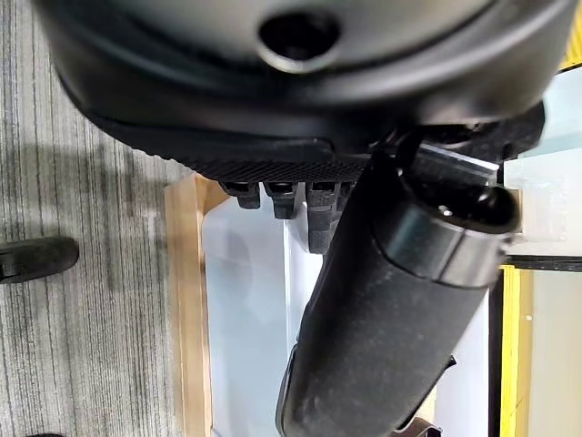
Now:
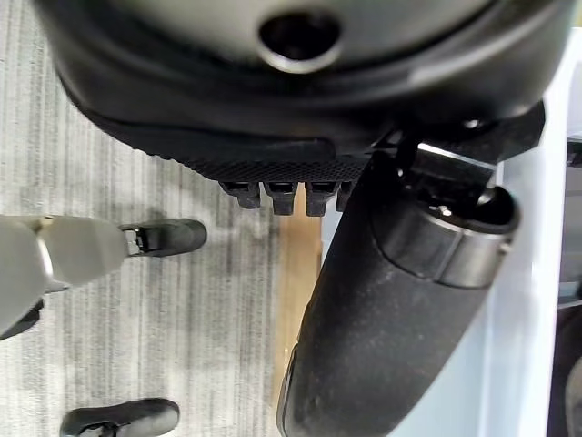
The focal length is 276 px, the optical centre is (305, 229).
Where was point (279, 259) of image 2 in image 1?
[169, 269]
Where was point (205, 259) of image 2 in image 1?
[80, 278]
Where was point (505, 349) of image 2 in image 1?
hidden
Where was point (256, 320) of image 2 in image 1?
[149, 333]
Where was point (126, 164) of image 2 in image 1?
out of view
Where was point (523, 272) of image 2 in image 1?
hidden
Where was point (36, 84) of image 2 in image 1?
out of view
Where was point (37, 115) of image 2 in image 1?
out of view
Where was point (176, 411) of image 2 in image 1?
out of view
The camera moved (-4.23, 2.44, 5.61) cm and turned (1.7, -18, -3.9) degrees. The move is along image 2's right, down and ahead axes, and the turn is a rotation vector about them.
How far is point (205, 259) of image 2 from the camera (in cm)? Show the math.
Match in image 1: (80, 278)
Lens distortion: small
Corrected for the turn = (80, 278) rotated by (-1.7, 18, 3.9) degrees = (195, 267)
Parallax in x = 195 - 205 = -10 px
Pixels from centre = 195 - 305 = -110 px
Depth = (focal length · move right - pixels from centre · move ahead) / parallax = (276 · (-4.23) - (-110) · 5.61) / (-10) = (-1167.48 - (-617.1)) / (-10) = -550.38 / (-10) = 55.0 cm
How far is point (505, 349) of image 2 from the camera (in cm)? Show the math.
Match in image 1: hidden, so can't triangulate
Estimated depth ≈ 16.3 cm
